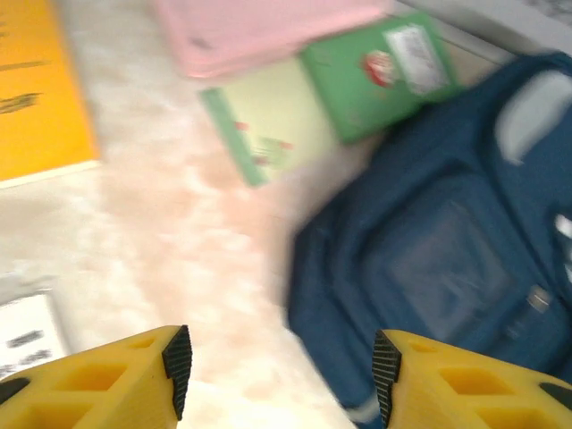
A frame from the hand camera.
The estimated depth of pixel (316,147) from the camera is 31.0cm.
Between pixel (74,94) and pixel (268,143), the nearer to the camera turns out to be pixel (74,94).
The camera's distance to pixel (147,319) comes out to 25.7cm.
From the lens, pixel (174,138) is about 27.6cm away.
